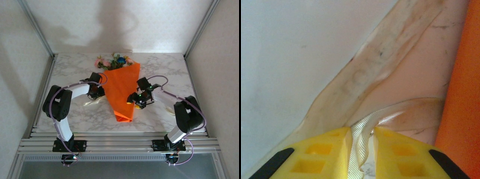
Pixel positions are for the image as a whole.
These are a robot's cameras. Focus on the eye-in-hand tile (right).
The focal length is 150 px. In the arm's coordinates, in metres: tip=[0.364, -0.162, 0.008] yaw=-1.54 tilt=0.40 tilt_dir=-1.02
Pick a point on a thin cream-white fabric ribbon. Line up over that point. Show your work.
Thin cream-white fabric ribbon: at (364, 130)
Where the gripper would land: (361, 134)
Offset right in the picture ≈ 0.002 m
Offset up in the picture ≈ 0.004 m
Picture right, in the arm's axes = (cos(yaw), sin(yaw)) = (cos(-1.54), sin(-1.54)) = (0.031, -1.000)
Picture up, in the arm's axes = (-sin(yaw), cos(yaw)) = (1.000, 0.031)
Move = offset right × picture right + offset up × picture up = 0.002 × (0.031, -1.000) + 0.004 × (1.000, 0.031) = (0.004, -0.002) m
Goal = tip + move = (0.364, -0.162) + (0.004, -0.002) = (0.368, -0.164) m
Distance to move = √(0.004² + (-0.002)²) = 0.004 m
Lined up before the move (within 0.02 m)? 0.004 < 0.02, so yes
